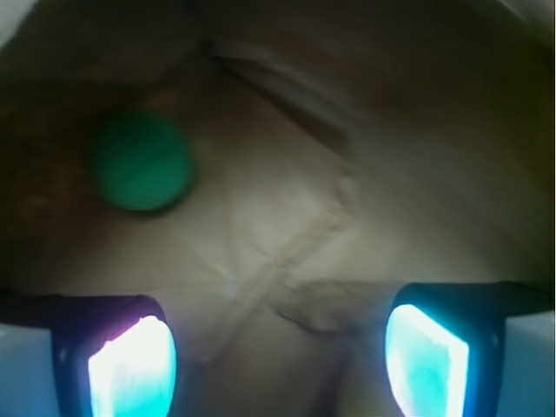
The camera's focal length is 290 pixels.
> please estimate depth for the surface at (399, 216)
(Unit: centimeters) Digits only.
13.0
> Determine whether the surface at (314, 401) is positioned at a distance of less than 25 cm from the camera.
Yes.
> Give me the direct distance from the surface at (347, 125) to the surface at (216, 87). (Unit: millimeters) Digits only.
66
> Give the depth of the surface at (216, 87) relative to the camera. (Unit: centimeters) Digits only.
13.9
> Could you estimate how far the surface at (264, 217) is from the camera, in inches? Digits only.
5.1
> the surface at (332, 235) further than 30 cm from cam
No.
